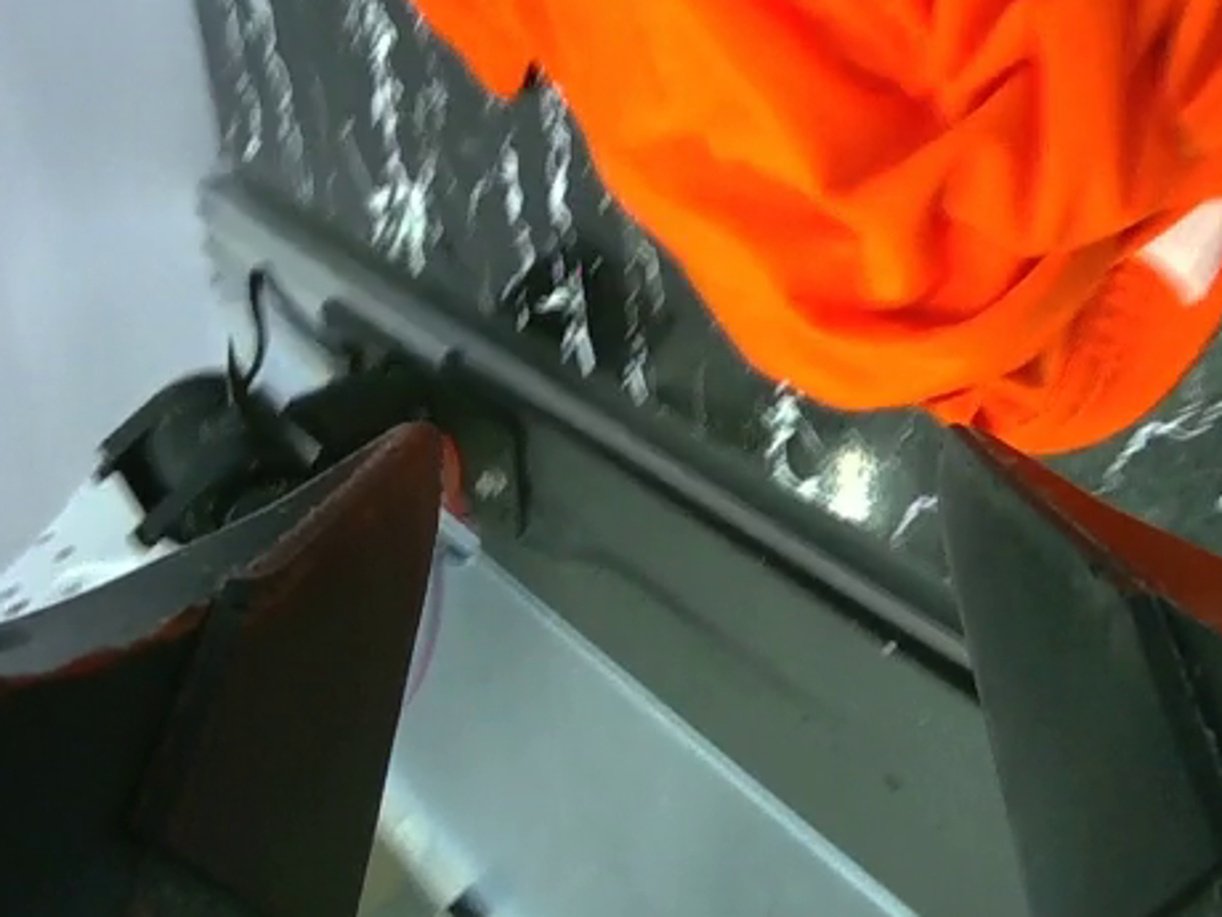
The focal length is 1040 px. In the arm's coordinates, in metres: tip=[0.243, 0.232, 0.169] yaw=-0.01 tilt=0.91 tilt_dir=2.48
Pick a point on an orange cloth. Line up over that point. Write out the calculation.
Orange cloth: pixel (920, 1)
Spot straight below the gripper: (1095, 251)
Error right in the picture ≈ -0.030 m
Error up in the picture ≈ 0.054 m
Picture right, in the arm's axes = (cos(yaw), sin(yaw)) = (cos(-0.01), sin(-0.01)) = (1.000, -0.010)
Picture up, in the arm's axes = (-sin(yaw), cos(yaw)) = (0.010, 1.000)
Move = error right × picture right + error up × picture up = -0.030 × (1.000, -0.010) + 0.054 × (0.010, 1.000) = (-0.029, 0.054) m
Goal = tip + move = (0.243, 0.232) + (-0.029, 0.054) = (0.214, 0.286) m
Length of the move = √((-0.029)² + 0.054²) = 0.061 m
Lined up to begin with (within 0.02 m)? 0.061 ≥ 0.02, so no
